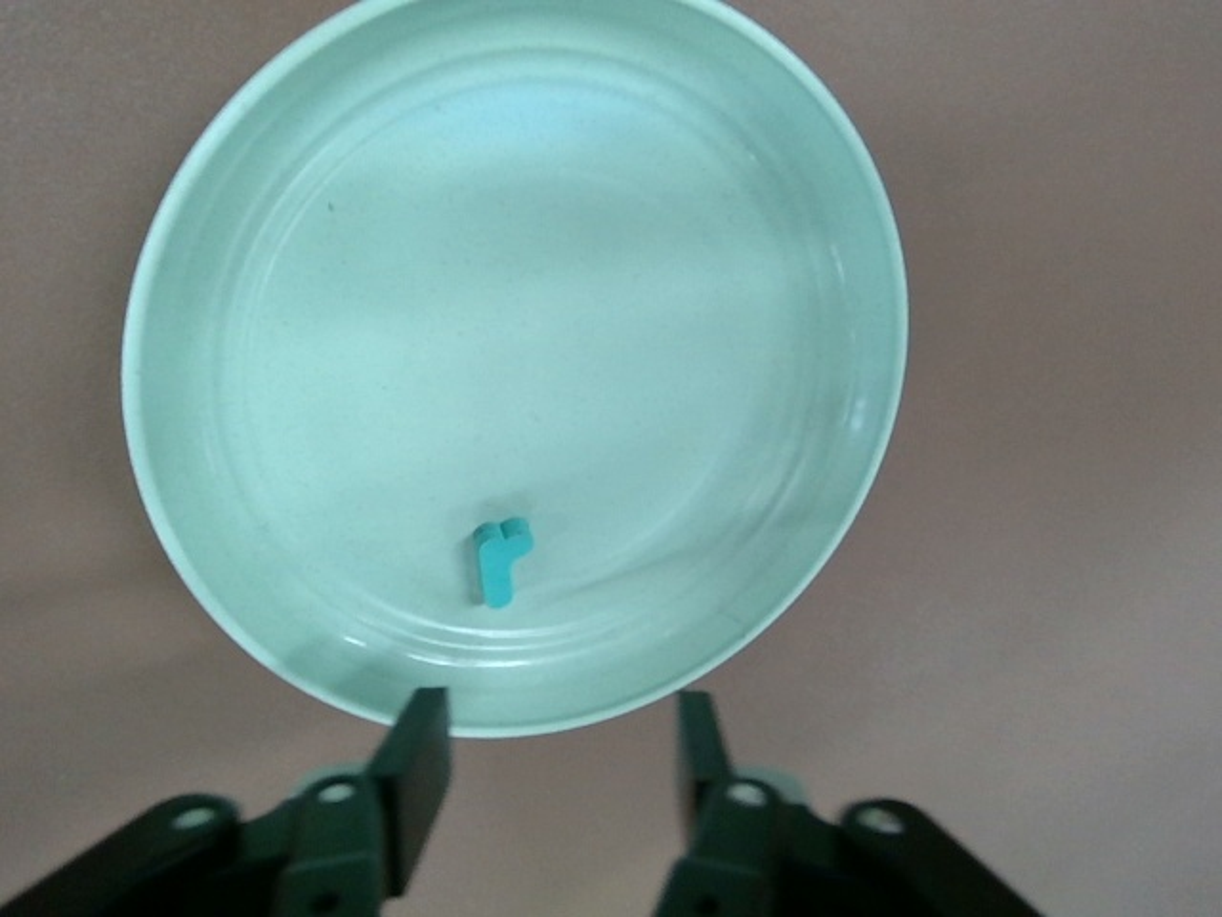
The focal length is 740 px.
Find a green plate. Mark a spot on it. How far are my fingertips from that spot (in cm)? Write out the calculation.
Where the fingertips would meet: pixel (567, 730), depth ~ 16.4 cm
Green plate: pixel (231, 575), depth ~ 18.1 cm
Ahead = object depth - fingertip depth = 18.1 - 16.4 = 1.7 cm
Right of the fingertips ~ -8.4 cm
Down from the fingertips ~ -3.2 cm
Total distance = sqrt(ahead**2 + right**2 + down**2) = sqrt(1.7**2 + (-8.4)**2 + (-3.2)**2) = 9.1 cm
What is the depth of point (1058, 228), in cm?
25.0
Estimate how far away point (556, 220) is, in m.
0.187
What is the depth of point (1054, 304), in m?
0.263
